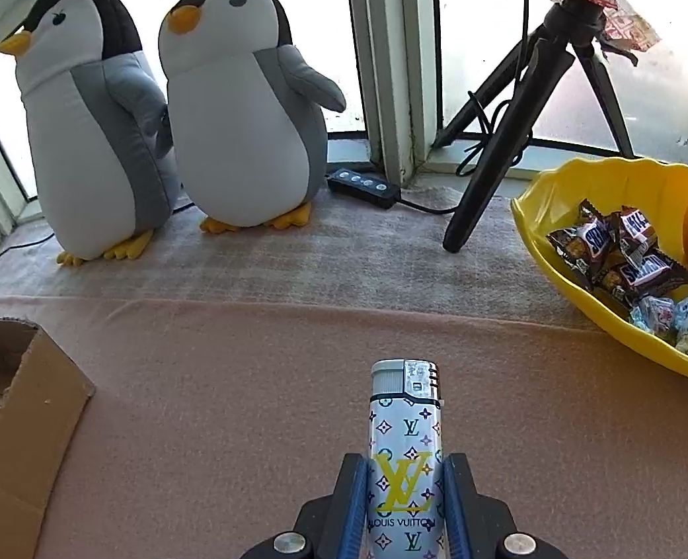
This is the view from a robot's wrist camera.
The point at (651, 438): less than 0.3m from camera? Yes
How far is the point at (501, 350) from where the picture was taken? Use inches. 8.3in
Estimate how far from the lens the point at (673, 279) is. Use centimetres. 20.7cm
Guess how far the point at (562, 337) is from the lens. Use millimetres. 210mm
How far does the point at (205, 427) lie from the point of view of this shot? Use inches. 8.3in
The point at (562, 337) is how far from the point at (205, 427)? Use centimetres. 21.1cm
